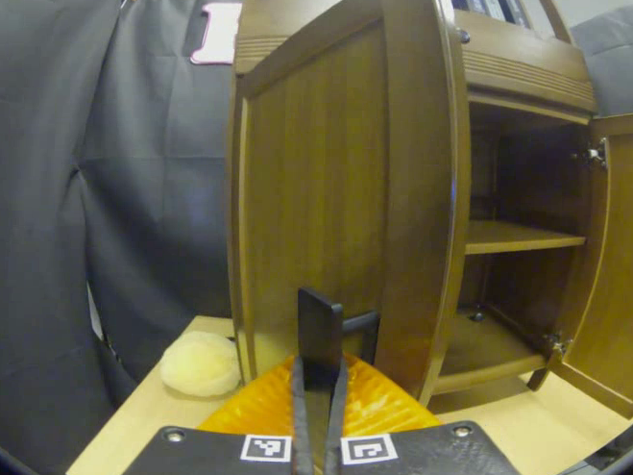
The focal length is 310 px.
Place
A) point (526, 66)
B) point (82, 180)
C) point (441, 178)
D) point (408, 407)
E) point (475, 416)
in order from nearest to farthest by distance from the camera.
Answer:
point (408, 407) → point (441, 178) → point (526, 66) → point (475, 416) → point (82, 180)

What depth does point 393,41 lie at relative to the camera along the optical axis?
0.119 m

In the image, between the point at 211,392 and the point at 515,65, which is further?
the point at 211,392

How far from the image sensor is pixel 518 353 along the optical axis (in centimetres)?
50.8

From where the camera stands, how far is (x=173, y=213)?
81.8 centimetres

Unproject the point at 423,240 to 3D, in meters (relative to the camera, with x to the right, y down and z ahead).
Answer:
(0.047, 0.002, 0.130)

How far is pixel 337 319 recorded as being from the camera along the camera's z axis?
0.360 feet

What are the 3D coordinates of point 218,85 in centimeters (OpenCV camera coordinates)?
(-30.6, -52.7, 80.5)

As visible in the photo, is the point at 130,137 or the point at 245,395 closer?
the point at 245,395

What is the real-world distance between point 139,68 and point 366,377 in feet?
3.610

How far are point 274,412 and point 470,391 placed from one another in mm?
651

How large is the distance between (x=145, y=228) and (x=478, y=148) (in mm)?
975

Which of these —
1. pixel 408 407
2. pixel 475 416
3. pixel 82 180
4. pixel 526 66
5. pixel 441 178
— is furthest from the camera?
pixel 82 180

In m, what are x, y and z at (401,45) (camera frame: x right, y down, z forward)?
(0.042, -0.104, 0.117)

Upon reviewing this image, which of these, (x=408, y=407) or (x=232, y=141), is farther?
(x=232, y=141)

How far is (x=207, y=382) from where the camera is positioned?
513 millimetres

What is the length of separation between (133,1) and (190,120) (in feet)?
2.451

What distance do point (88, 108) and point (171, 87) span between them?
287 millimetres

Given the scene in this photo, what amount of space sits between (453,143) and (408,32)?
0.069 meters

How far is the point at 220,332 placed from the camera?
33.50 inches

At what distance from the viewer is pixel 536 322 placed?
0.537 m

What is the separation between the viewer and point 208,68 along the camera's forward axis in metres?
0.797

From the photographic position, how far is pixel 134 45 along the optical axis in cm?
71.8
